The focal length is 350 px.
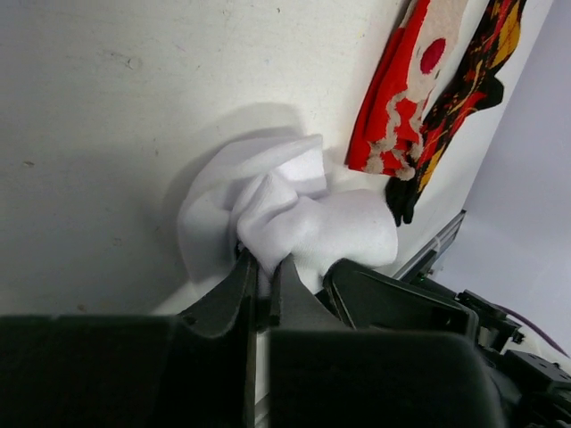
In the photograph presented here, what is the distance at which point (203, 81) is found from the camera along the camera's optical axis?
11.1cm

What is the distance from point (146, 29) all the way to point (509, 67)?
21.30 inches

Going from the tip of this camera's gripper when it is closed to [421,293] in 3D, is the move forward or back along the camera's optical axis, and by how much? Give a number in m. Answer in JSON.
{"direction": "forward", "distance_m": 0.024}

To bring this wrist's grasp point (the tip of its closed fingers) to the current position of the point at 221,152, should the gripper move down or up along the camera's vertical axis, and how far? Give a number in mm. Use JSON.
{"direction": "up", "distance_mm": 41}

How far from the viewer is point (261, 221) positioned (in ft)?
0.455

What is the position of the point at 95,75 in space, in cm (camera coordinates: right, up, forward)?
(-4.7, 3.5, 8.6)

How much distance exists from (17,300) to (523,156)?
2.438 feet

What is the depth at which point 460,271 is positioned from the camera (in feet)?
2.506

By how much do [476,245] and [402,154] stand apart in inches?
22.77

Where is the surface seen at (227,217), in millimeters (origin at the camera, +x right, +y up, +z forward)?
(-23, 0, 138)

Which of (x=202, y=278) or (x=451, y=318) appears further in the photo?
(x=451, y=318)

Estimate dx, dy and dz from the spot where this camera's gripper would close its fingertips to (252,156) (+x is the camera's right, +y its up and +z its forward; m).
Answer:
(-0.006, 0.040, -0.017)

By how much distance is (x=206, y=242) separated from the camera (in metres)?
0.138

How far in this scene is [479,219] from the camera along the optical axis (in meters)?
0.705

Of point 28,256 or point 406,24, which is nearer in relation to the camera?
point 28,256

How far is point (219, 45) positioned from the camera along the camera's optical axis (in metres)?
0.110

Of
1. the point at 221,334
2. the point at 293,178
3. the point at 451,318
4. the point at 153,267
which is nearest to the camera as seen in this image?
the point at 221,334

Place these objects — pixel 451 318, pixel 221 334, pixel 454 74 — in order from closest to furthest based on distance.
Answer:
pixel 221 334 → pixel 451 318 → pixel 454 74

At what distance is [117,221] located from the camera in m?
0.108

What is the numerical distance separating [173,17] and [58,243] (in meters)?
0.071

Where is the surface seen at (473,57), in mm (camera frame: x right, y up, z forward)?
(162, 136, 296)

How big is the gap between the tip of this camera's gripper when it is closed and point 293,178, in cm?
3.5

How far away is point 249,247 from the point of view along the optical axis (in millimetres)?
137

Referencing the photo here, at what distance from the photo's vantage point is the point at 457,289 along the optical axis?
2.554 feet

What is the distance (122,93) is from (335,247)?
0.098 meters

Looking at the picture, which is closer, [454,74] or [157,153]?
[157,153]

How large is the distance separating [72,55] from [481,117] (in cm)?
50.4
